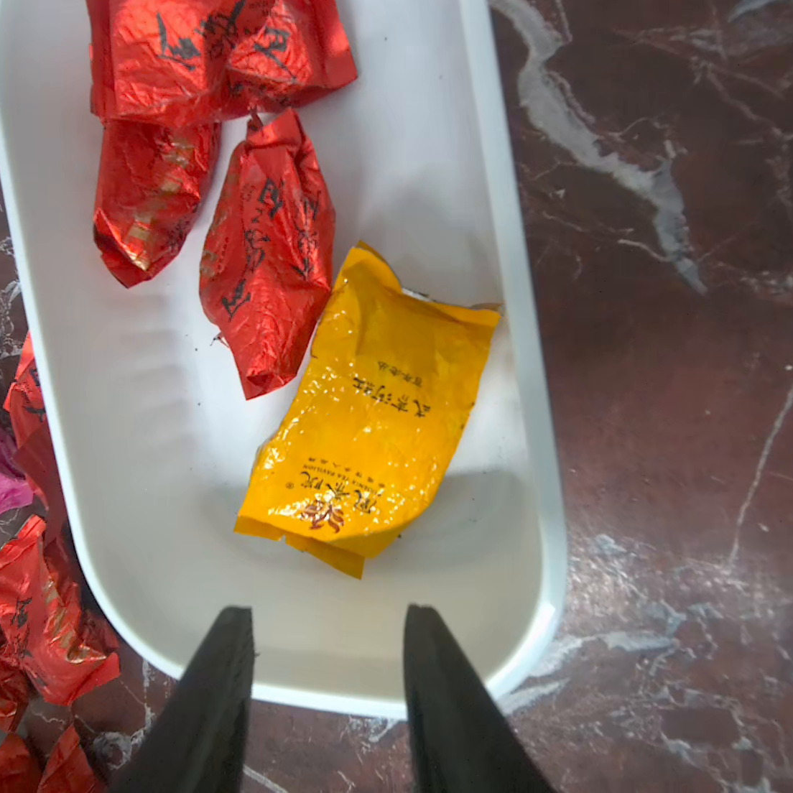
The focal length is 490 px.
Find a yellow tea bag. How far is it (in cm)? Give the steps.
Pixel: (348, 471)
Opposite edges: (312, 554), (424, 301)
Size in the image = sqrt((424 - 312)**2 + (554 - 301)**2) = 277 px
Real size ~ 9.8 cm
Distance from the camera = focal length * real size / size in the image = 490 * 9.8 / 277 = 17.3 cm
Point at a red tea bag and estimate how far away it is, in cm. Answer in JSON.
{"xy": [267, 249], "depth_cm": 16.4}
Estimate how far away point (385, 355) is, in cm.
15.4
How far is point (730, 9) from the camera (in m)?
0.140
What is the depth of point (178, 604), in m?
0.186
